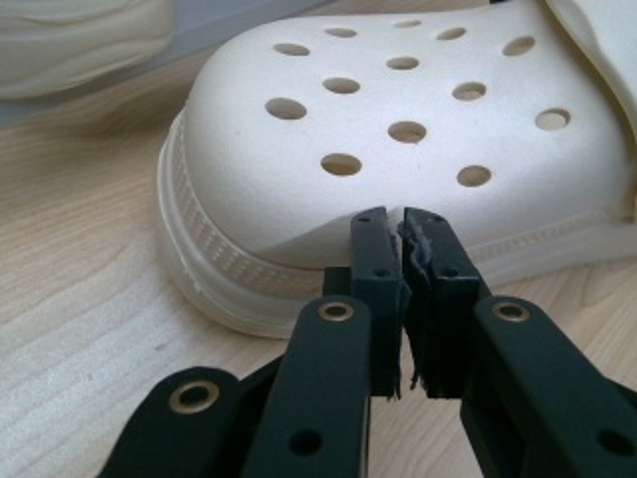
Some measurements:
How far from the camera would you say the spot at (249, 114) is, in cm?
around 10.4 centimetres

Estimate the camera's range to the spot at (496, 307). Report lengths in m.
around 0.070 metres

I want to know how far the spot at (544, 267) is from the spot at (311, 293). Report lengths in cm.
around 10.0 centimetres

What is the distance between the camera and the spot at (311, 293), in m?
around 0.113 metres

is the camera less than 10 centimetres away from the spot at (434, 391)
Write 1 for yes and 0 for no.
1

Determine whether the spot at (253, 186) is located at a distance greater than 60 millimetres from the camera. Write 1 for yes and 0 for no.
1

